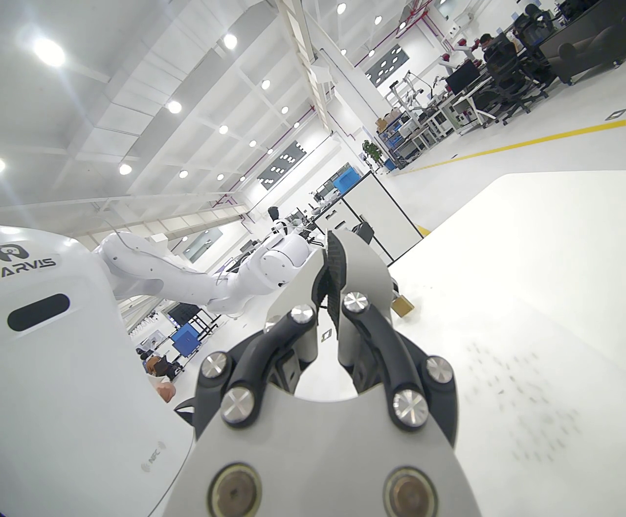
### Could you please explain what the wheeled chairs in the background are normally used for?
They are normally used for sitting on while working at a desk.

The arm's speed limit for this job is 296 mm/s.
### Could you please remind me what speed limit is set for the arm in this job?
296 mm/s

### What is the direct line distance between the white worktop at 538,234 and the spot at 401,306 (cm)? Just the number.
25.4

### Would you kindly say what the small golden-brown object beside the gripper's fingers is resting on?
The white table

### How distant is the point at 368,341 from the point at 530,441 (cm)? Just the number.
23.7

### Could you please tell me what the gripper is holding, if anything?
Nothing that can be seen

